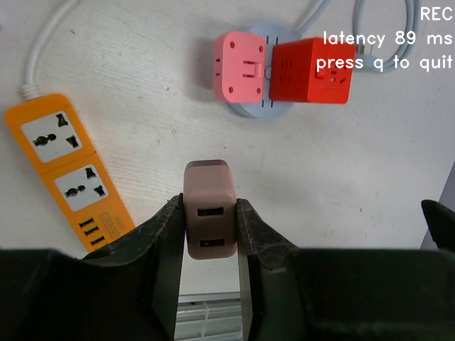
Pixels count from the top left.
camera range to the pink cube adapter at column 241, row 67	26.7 cm
